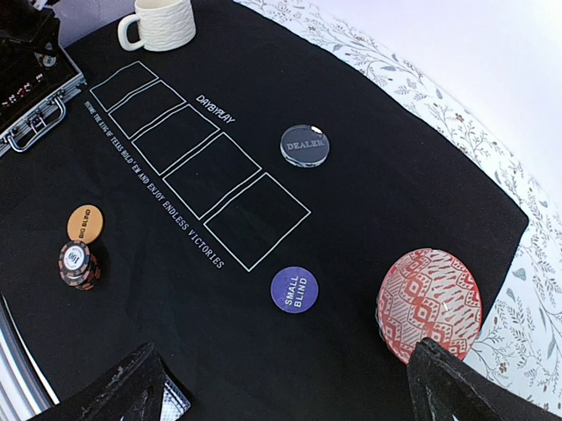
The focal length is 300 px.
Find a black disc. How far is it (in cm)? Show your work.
Pixel: (305, 146)
Edges: (280, 146), (329, 146)
Apparent size = 329 - 280 = 49 px
Real size ≈ 6.1 cm
Depth = focal length * real size / apparent size = 300 * 6.1 / 49 = 37.3 cm
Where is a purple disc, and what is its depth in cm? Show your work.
Pixel: (293, 288)
Edges: (270, 290), (319, 290)
Apparent size = 319 - 270 = 49 px
Real size ≈ 4.8 cm
Depth = focal length * real size / apparent size = 300 * 4.8 / 49 = 29.4 cm
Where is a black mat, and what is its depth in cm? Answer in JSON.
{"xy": [370, 202], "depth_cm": 34.1}
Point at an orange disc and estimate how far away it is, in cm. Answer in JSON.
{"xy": [84, 222], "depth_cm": 29.1}
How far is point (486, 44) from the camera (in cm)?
34.7
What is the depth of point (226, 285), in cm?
28.5
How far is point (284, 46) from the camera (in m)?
0.45
